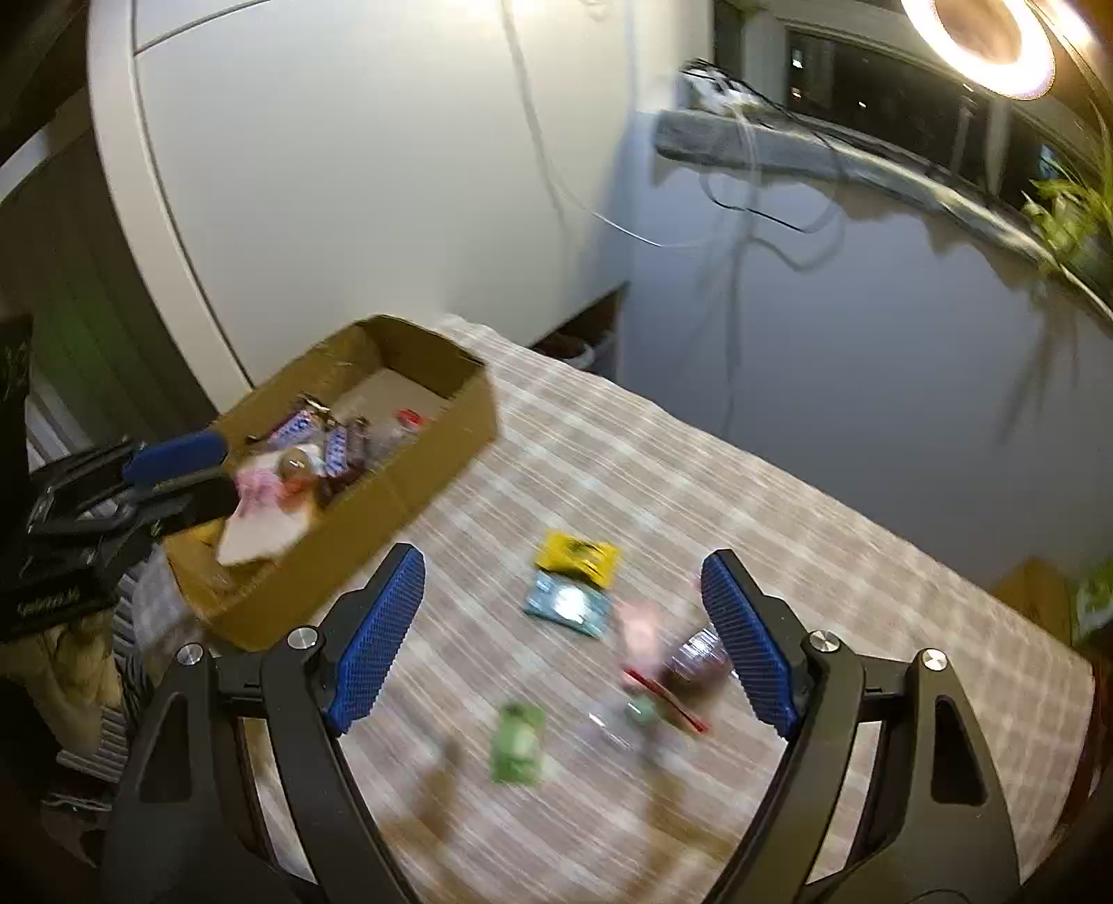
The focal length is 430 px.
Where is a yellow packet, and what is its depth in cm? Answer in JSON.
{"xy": [578, 557], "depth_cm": 24.2}
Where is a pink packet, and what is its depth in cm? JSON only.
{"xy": [261, 487], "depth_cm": 25.3}
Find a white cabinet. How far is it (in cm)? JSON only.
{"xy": [362, 160], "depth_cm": 29.8}
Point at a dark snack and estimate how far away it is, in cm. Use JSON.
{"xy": [689, 668], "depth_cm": 17.6}
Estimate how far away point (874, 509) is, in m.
0.63
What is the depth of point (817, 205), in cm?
43.8
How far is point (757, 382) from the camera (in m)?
0.69
